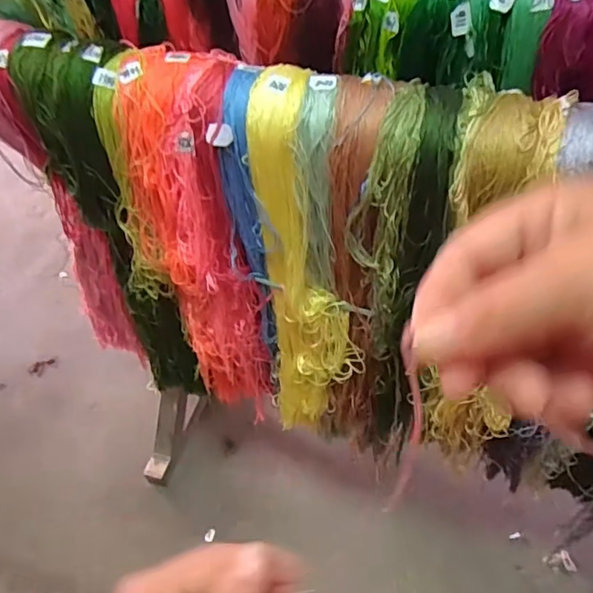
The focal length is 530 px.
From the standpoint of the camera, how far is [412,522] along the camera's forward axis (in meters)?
1.182

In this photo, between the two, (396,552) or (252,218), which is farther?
(396,552)

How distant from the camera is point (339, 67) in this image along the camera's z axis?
0.608 m

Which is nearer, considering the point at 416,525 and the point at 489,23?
the point at 489,23

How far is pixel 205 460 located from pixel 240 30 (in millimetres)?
1003

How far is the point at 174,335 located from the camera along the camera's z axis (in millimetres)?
827

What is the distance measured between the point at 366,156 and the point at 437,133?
6.4 cm

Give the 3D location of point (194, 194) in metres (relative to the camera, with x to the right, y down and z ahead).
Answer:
(-0.107, -0.107, 0.562)

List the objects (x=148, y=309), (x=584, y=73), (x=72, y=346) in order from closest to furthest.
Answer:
(x=584, y=73) → (x=148, y=309) → (x=72, y=346)

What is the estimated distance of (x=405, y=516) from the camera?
46.67 inches

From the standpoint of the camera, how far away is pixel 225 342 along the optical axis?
0.737 meters

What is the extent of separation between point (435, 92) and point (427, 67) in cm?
12.7

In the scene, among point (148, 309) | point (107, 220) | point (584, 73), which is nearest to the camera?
point (584, 73)

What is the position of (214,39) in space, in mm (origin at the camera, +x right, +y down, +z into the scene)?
(-99, -308, 640)

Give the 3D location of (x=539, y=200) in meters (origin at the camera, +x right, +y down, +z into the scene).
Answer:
(0.073, -0.029, 0.160)

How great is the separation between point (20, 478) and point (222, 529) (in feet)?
1.673

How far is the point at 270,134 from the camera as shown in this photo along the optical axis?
497 mm

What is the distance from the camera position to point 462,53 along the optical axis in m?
0.570

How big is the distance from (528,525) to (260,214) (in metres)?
1.033

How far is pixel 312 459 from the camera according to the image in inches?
47.53

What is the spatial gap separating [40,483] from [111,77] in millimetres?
1112

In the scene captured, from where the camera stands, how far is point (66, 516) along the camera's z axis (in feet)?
4.121

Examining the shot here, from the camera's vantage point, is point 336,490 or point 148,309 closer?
point 148,309
